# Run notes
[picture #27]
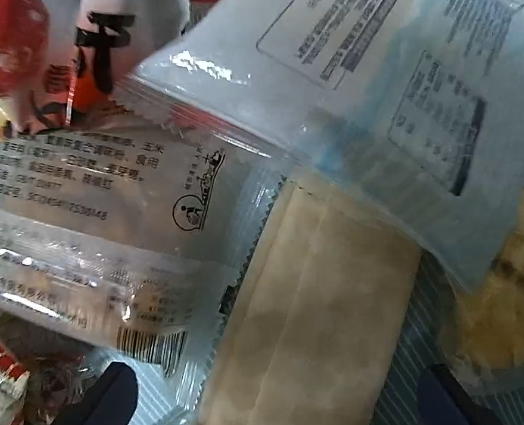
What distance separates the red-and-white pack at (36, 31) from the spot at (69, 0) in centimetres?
1.3 cm
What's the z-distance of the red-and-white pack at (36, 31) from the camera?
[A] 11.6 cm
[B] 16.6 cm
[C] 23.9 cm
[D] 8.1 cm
[D]
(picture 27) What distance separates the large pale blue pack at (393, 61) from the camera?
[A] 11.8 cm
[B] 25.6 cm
[A]
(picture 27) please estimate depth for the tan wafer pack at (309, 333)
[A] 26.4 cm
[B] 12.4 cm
[B]
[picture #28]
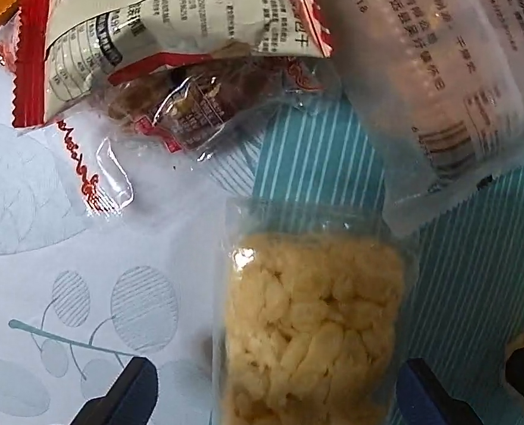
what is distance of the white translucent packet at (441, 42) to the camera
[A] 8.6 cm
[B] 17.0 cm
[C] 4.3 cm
[A]
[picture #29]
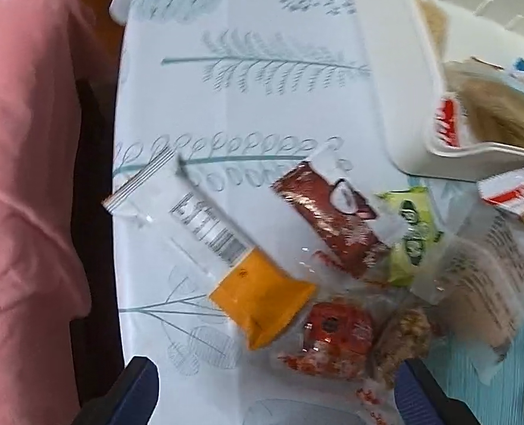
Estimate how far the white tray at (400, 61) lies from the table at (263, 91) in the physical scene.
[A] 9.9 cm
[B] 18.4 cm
[A]
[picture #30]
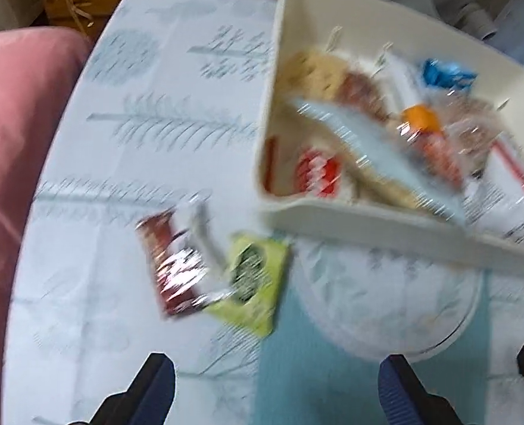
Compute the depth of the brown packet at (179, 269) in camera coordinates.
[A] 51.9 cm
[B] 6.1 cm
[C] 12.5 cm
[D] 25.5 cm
[D]
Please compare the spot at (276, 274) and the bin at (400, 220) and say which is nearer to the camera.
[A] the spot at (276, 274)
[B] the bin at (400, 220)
[B]
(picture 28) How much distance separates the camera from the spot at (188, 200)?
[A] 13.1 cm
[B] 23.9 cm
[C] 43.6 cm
[A]
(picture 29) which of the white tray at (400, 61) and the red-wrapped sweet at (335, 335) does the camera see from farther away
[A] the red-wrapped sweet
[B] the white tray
[B]
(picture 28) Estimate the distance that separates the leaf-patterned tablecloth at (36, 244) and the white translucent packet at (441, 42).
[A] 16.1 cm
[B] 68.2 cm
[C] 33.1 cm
[A]
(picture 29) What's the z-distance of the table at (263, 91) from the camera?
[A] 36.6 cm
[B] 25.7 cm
[B]
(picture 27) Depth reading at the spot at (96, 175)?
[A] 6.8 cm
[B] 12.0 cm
[B]
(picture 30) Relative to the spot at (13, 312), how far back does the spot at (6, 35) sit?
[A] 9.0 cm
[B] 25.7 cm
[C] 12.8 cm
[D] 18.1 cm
[B]
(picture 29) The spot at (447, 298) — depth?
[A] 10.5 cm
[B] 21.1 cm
[B]
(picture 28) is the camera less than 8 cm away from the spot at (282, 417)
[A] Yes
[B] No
[B]
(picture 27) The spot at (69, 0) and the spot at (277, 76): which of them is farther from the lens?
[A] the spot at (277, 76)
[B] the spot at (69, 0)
[A]
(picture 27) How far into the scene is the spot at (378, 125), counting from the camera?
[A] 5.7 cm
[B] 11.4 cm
[B]
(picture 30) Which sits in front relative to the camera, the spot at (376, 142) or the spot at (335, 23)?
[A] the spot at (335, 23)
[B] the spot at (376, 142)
[B]
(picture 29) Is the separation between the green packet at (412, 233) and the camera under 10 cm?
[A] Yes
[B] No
[B]
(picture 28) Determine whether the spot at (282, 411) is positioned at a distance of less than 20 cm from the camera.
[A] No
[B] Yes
[B]
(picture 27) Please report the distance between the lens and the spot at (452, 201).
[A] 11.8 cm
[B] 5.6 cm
[A]
